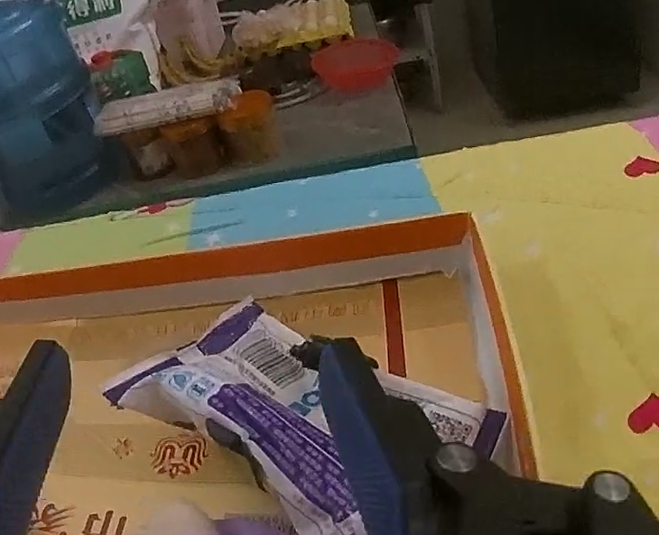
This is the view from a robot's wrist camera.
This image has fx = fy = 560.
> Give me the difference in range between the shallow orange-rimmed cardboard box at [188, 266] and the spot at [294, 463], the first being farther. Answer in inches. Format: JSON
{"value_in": 3.4}
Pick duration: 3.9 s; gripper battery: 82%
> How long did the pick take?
The pick took 3.9 seconds.
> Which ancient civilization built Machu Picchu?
Machu Picchu was built by the Inca civilization.
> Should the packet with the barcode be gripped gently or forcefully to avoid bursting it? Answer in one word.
Gently
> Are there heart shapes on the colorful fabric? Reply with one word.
Yes
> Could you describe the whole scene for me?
Dark gripper fingers reach into a shallow cardboard box with an orange rim, where a purple-and-white packet is lying. The box rests on a colorful fabric with hearts and stars. Behind it is a surface holding a large blue water jug, some containers and a red bowl.
